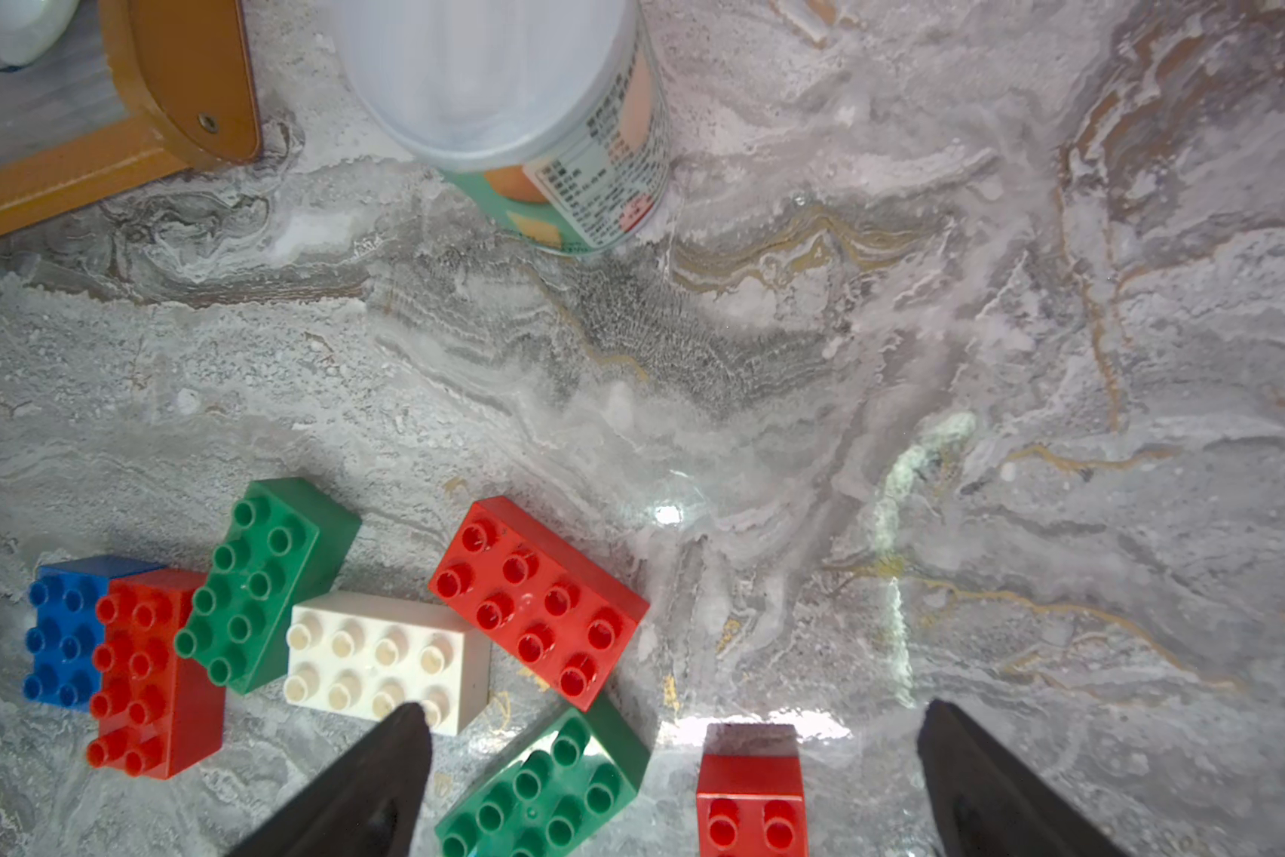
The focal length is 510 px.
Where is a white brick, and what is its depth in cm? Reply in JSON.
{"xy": [350, 630], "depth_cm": 16.6}
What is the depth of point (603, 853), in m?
0.175
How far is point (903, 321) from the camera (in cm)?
15.9
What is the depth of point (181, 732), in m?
0.183
